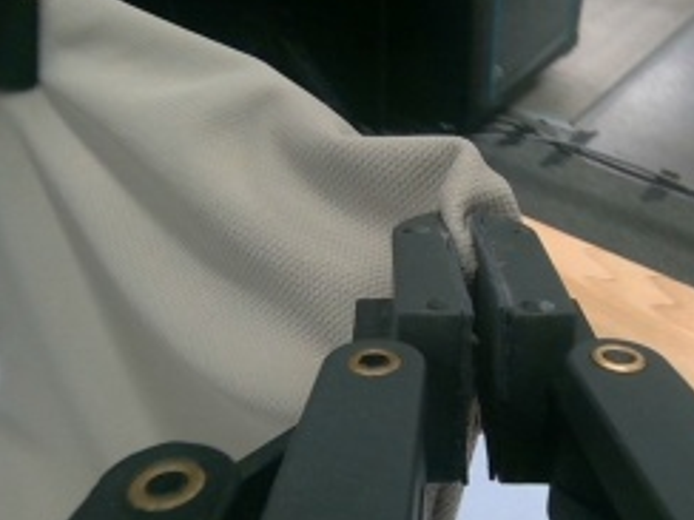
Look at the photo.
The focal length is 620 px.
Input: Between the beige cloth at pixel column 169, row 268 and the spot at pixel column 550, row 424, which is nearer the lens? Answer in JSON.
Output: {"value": "spot at pixel column 550, row 424"}
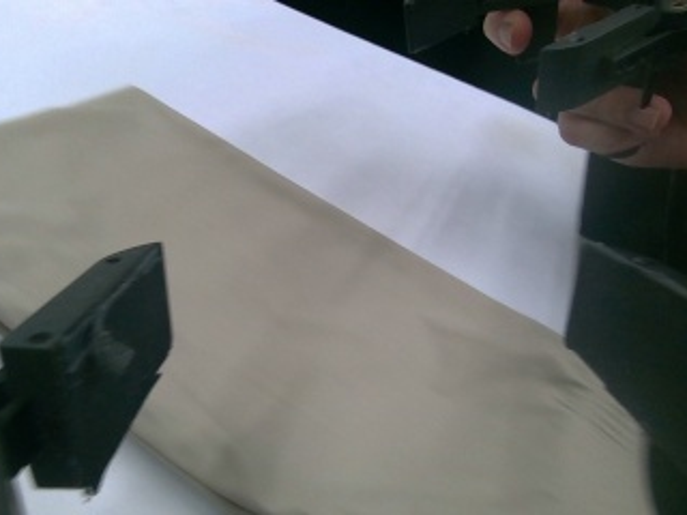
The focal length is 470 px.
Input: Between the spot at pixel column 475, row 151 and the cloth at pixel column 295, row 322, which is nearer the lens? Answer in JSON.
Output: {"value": "cloth at pixel column 295, row 322"}
